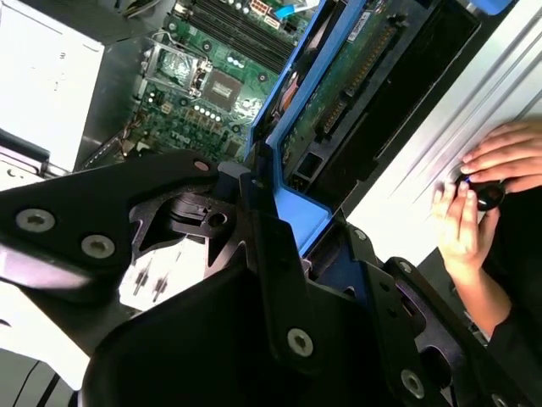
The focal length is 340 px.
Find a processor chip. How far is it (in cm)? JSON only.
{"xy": [223, 88], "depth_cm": 41.6}
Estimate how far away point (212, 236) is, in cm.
11.0
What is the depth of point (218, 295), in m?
0.076
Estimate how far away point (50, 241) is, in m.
0.063
